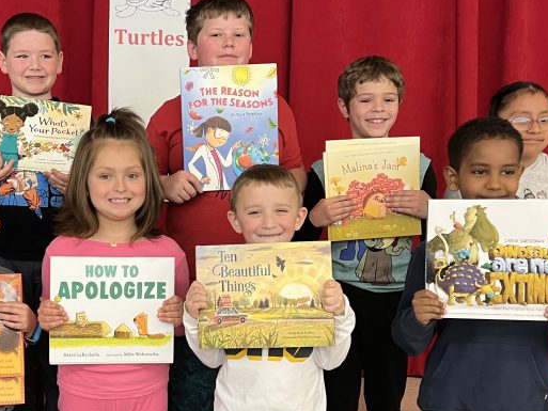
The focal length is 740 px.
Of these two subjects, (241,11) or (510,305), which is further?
(241,11)

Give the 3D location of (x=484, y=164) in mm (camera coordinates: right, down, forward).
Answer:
(552, -104, 2073)

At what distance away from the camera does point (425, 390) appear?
207 centimetres

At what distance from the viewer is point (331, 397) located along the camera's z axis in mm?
2388

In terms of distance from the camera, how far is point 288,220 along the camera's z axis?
2000 millimetres

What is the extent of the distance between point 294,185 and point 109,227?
53cm

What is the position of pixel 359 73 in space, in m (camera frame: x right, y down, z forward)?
(0.27, -0.43, 2.51)

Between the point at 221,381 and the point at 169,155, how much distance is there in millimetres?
770

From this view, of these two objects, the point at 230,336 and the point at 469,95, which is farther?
the point at 469,95

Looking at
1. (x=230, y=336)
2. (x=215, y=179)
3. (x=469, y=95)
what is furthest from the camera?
(x=469, y=95)

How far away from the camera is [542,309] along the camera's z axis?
197 cm

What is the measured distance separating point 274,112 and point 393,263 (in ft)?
1.99

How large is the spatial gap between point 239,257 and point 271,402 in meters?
0.39

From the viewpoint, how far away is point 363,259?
240cm

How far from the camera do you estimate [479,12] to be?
4.13 meters

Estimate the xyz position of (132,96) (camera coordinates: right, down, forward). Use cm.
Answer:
(-69, -54, 359)

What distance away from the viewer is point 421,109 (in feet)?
13.1

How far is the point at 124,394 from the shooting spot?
6.35 feet

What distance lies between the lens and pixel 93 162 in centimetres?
200

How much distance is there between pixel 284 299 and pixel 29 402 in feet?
4.04

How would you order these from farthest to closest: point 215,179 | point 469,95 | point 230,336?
point 469,95
point 215,179
point 230,336

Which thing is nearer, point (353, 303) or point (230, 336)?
point (230, 336)

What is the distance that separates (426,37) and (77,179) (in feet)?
8.28
